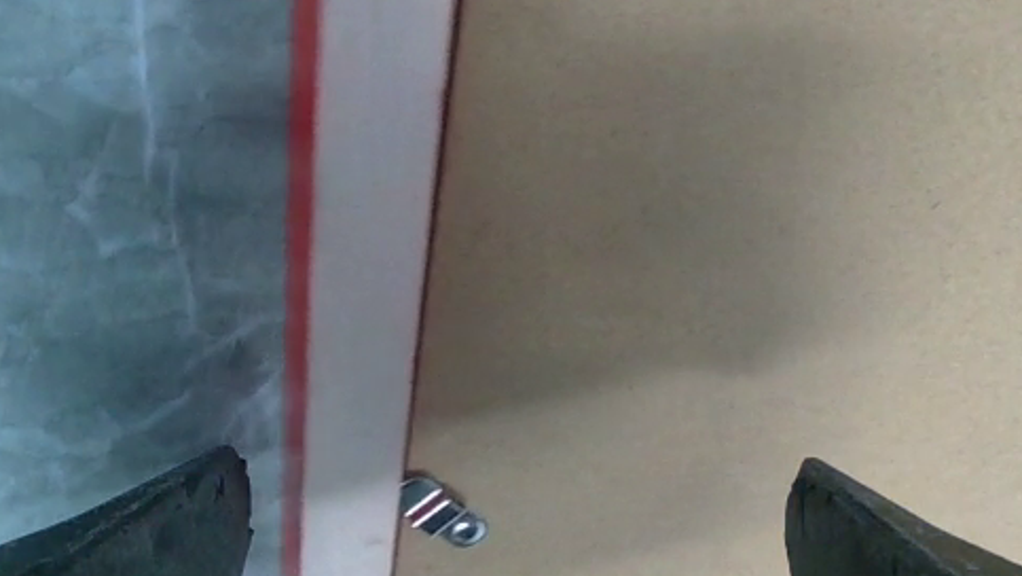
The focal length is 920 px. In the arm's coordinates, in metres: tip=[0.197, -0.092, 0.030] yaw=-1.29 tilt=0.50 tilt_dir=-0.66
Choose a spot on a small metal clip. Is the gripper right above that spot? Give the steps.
Small metal clip: pixel (434, 511)
Going straight down, the gripper lands at: (486, 420)
Gap right in the picture: about -0.010 m
Gap up in the picture: about -0.020 m
Picture right, in the arm's axes = (cos(yaw), sin(yaw)) = (cos(-1.29), sin(-1.29)) = (0.277, -0.961)
Picture up, in the arm's axes = (-sin(yaw), cos(yaw)) = (0.961, 0.277)
Move = gap right * picture right + gap up * picture up = -0.010 * (0.277, -0.961) + (-0.020) * (0.961, 0.277) = (-0.022, 0.004) m
Goal = tip + move = (0.197, -0.092) + (-0.022, 0.004) = (0.175, -0.088) m
Distance to move = sqrt((-0.022)^2 + 0.004^2) = 0.022 m
Lined up (within 0.02 m)? 0.022 >= 0.02, so no
